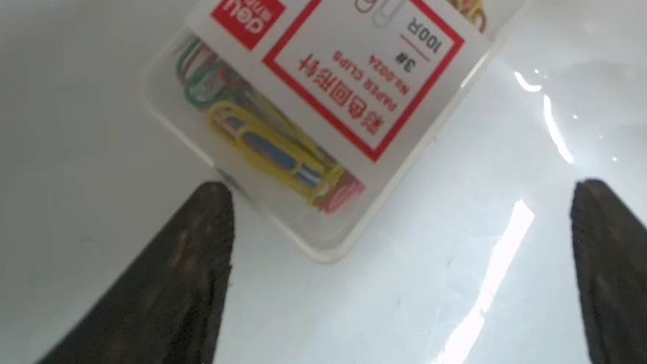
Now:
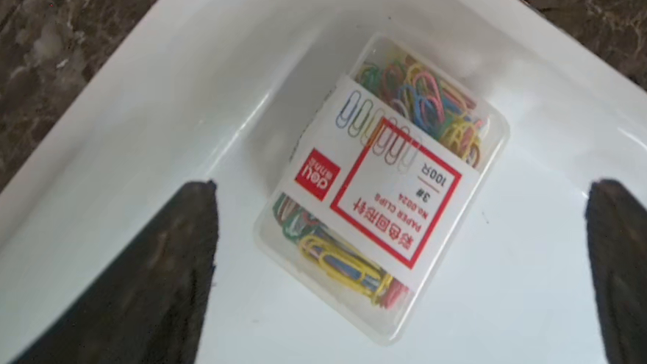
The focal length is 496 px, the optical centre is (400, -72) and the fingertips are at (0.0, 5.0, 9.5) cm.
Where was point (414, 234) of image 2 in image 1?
[385, 114]
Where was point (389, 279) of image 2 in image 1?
[338, 173]
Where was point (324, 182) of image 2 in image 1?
[258, 24]
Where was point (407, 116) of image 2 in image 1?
out of view
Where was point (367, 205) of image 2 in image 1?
[320, 65]
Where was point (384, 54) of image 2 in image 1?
out of view
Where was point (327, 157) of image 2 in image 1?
out of view
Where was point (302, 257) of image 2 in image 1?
[209, 131]
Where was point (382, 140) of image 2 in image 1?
out of view
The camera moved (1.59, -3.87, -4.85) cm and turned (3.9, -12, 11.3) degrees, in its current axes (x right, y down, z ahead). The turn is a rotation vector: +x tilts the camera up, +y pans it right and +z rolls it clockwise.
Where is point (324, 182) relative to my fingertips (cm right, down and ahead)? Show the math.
Match in image 1: (258, 24)
Lens distortion: small, but non-square pixels can throw off triangulation
Estimated depth ≈ 14.6 cm
Right of the camera ≈ -2.2 cm
Down from the camera ≈ 7.0 cm
Offset = (right, down, depth) − fingertips = (-2.2, 7.0, 14.6) − (0.0, 5.0, 9.5) = (-2.2, 2.0, 5.1) cm
Between the fingers? no
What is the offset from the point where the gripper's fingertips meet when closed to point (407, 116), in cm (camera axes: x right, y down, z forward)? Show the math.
Match in image 1: out of view, so can't triangulate
Estimated depth ≈ 15.1 cm
Right of the camera ≈ 0.2 cm
Down from the camera ≈ 5.4 cm
Offset = (right, down, depth) − fingertips = (0.2, 5.4, 15.1) − (0.0, 5.0, 9.5) = (0.2, 0.4, 5.6) cm
Between the fingers? no
